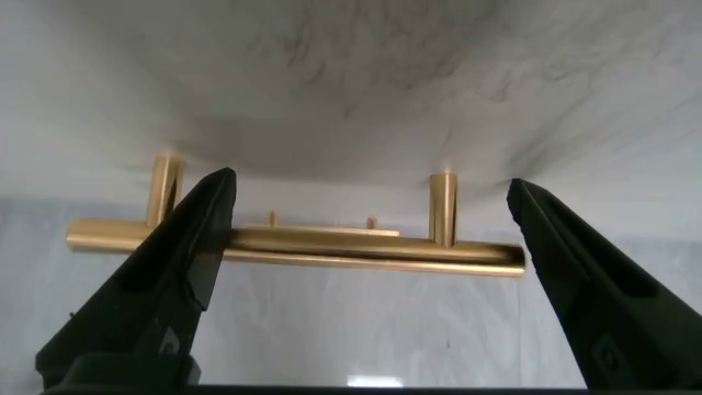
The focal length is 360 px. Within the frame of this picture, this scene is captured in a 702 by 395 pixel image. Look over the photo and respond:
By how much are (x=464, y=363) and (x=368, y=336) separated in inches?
5.82

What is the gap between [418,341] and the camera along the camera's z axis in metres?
0.523

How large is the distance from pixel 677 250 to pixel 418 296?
16.59 inches

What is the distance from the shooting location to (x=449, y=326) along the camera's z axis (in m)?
0.530

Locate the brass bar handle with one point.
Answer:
[329, 247]

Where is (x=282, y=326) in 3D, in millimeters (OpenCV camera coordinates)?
(-96, 183, 512)

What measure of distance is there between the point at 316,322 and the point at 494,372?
0.889ft

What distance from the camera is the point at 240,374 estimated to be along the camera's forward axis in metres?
0.497

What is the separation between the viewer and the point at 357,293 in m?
0.527

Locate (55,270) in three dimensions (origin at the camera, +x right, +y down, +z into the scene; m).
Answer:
(-0.425, 0.104, 0.514)

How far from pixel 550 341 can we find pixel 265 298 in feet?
1.404

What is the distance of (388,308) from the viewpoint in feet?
1.727

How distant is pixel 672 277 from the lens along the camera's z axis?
1.839 feet

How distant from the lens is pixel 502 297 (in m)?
0.542

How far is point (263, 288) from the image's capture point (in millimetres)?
519
